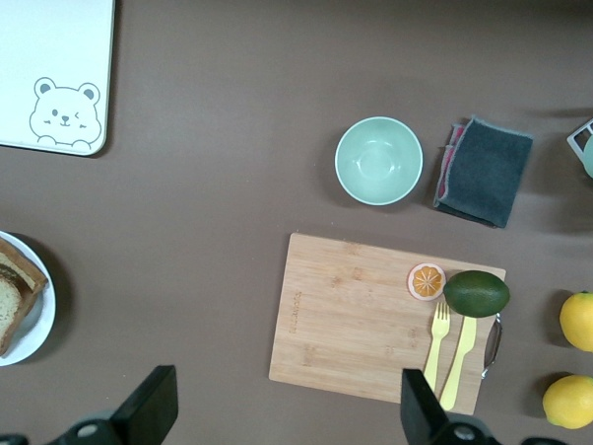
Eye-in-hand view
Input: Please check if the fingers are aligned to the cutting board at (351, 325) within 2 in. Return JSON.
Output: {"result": false}
